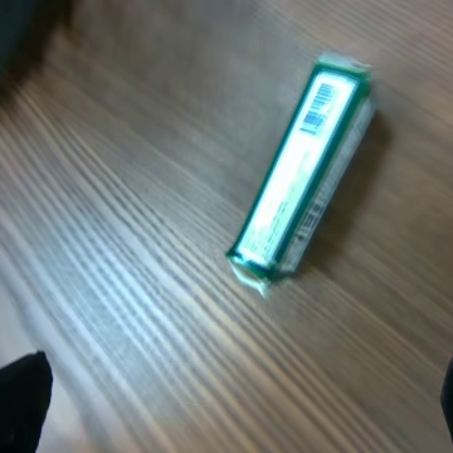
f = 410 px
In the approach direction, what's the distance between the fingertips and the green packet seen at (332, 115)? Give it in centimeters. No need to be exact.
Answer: 10 centimeters
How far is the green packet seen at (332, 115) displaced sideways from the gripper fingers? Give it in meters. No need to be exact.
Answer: 0.03 meters to the right
